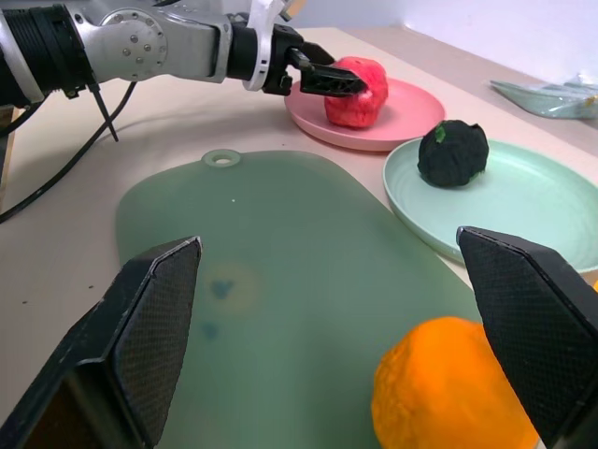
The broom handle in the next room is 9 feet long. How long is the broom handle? The broom handle is 9 feet long.
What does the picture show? A robot arm and a pair of dark gripper fingers are at work over a pale table with plates, a green mat and some colourful roundish objects.
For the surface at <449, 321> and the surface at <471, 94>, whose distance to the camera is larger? The surface at <471, 94>
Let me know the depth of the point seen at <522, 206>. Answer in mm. Approximately 323 millimeters
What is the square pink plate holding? The pink plate is round, not square, and it has a red roundish object on it.
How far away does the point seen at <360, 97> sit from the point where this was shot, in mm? Approximately 387 millimeters
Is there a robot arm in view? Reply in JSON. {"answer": "yes"}
